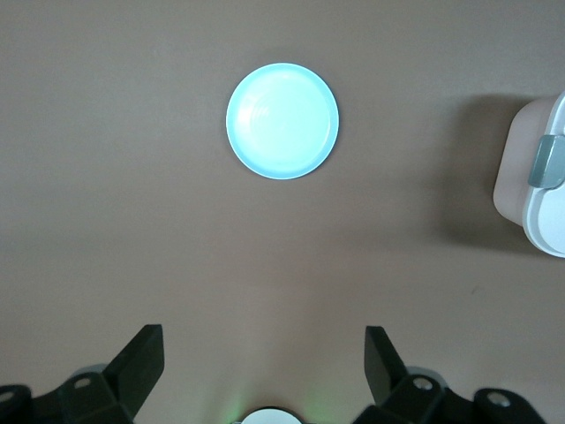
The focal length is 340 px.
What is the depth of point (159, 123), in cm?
59.1
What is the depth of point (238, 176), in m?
0.60
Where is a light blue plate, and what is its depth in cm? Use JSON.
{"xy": [283, 118], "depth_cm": 56.8}
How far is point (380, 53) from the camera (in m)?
0.54
